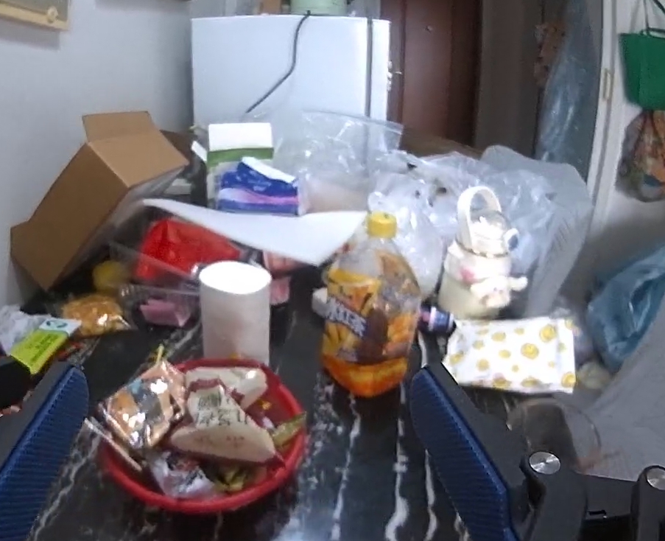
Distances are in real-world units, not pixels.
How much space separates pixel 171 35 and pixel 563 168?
1016 mm

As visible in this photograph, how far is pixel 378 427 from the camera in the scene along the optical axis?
1.514 ft

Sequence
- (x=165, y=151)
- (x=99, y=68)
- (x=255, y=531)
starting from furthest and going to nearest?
(x=99, y=68) > (x=165, y=151) > (x=255, y=531)

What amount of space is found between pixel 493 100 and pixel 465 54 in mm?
497

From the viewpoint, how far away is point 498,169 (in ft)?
2.893

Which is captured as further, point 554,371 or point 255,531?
point 554,371

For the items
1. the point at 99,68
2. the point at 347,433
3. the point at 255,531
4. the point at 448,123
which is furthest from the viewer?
the point at 448,123

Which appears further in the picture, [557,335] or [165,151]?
[165,151]

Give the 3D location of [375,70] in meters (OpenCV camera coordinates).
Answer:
(0.122, -0.490, 1.050)

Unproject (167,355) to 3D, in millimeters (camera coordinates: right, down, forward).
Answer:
(-202, 108, 531)

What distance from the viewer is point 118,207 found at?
545mm

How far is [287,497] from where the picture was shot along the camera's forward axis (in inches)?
14.62

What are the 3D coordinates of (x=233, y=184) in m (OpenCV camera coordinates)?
(-0.162, -0.142, 0.729)

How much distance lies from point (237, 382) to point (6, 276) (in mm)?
468

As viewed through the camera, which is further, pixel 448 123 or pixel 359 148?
pixel 448 123

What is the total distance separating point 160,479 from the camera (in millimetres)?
319

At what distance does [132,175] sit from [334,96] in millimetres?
666

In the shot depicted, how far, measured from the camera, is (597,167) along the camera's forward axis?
5.734 ft

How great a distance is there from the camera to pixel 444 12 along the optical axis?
10.977ft

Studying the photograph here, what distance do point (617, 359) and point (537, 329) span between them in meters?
1.266

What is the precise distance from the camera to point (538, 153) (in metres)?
2.080

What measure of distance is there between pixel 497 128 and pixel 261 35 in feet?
9.311

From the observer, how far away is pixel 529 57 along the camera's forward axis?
2.737 metres
